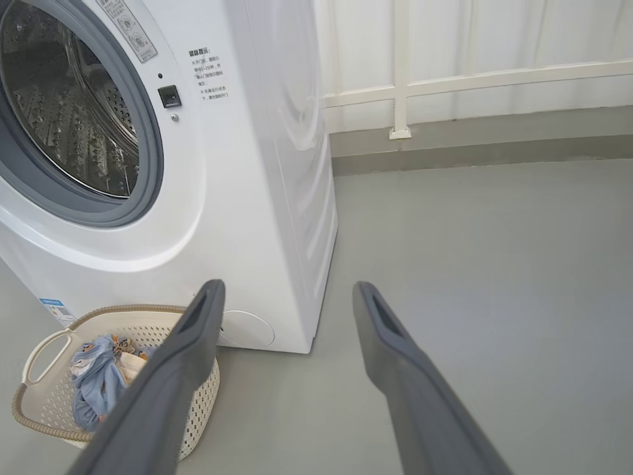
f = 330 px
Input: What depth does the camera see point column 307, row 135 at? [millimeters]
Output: 526 mm
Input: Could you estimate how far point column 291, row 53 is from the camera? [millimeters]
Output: 439 mm
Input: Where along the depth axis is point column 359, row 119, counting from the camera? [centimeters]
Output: 112.5 cm
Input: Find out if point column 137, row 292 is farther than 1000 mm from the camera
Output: no
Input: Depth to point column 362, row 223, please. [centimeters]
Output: 85.6 cm
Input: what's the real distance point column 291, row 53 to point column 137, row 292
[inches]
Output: 17.3 in
